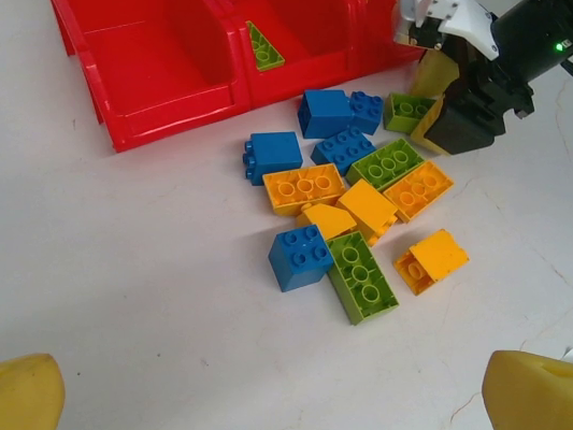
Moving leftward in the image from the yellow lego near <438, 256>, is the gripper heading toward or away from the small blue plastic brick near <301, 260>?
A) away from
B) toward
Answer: B
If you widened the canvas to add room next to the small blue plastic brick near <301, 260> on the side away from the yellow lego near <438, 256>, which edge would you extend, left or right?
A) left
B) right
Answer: A
